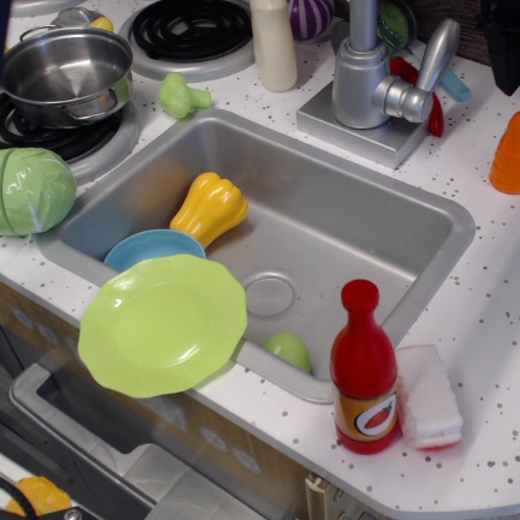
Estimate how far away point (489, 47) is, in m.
0.466
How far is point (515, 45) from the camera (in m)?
0.468
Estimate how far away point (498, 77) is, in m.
0.480
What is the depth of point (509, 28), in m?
0.454
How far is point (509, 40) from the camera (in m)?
0.455
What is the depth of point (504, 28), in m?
0.455
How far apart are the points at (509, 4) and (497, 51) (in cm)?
3.3
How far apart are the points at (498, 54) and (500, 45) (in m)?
0.008
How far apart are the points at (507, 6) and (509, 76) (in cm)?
5.3
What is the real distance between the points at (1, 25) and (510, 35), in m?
0.360
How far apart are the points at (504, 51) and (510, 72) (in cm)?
2.4
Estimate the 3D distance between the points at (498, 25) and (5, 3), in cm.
35.3
